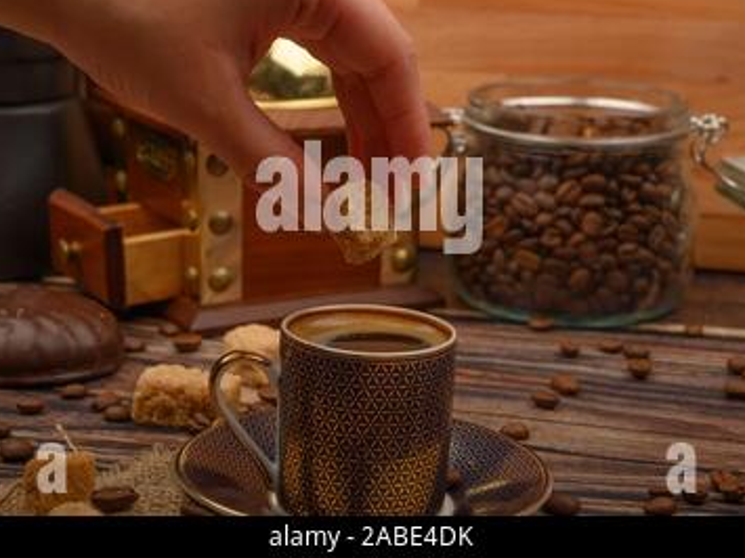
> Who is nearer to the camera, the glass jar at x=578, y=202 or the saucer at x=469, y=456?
Should be the saucer.
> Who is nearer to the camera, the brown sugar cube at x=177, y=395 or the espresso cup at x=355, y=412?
Should be the espresso cup.
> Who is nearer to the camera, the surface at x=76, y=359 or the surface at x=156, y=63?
Should be the surface at x=156, y=63.
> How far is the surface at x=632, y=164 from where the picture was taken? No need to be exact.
966 millimeters or so.
